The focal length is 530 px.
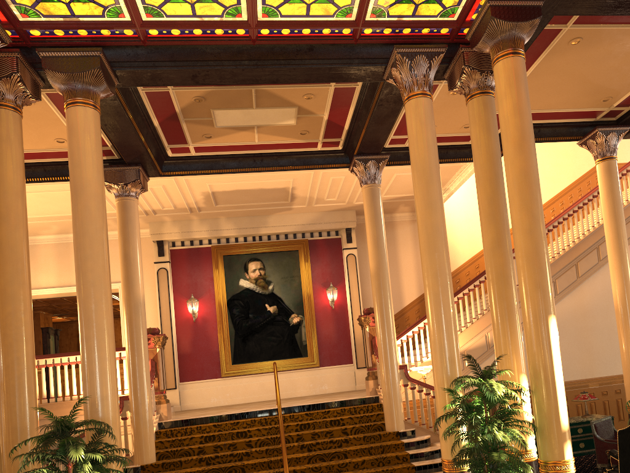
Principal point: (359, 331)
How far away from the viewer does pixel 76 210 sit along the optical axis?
19.1ft

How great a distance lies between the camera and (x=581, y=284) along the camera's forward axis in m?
11.7

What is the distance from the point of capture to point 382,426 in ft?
31.5

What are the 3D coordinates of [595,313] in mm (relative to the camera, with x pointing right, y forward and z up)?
(5216, 11730, 410)

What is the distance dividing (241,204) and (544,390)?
30.7ft

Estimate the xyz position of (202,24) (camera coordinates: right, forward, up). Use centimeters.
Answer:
(-179, 604, 347)

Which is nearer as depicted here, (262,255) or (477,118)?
(477,118)

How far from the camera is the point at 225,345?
45.3 ft

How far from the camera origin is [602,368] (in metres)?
11.6

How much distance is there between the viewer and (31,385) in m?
5.71

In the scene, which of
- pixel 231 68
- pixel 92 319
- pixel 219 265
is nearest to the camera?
pixel 92 319

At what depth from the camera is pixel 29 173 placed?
9187 millimetres

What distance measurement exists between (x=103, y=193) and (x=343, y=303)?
29.0 ft

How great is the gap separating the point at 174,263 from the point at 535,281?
10564 mm

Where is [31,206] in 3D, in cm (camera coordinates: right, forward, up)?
(-703, 1147, 268)

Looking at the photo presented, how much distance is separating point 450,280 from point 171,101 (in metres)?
4.83

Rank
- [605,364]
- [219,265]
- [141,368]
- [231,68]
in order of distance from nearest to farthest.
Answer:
[231,68], [141,368], [605,364], [219,265]

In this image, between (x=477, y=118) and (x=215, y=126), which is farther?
(x=215, y=126)

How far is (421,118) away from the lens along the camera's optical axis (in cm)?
654

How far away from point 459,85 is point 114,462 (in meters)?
6.05

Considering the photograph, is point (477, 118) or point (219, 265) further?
point (219, 265)

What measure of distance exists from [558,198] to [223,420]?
1176cm

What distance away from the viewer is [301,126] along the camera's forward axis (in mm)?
8897
